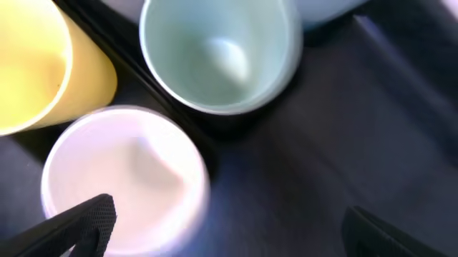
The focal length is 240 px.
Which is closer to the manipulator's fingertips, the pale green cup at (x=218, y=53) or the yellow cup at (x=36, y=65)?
the pale green cup

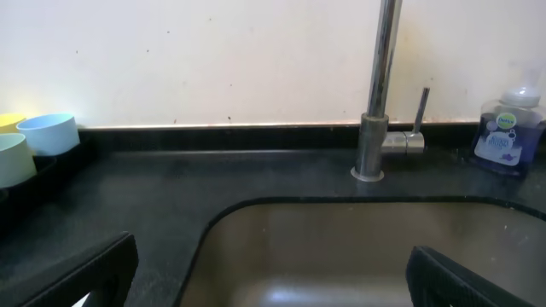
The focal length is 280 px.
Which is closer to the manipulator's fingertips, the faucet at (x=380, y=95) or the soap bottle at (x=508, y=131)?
the faucet

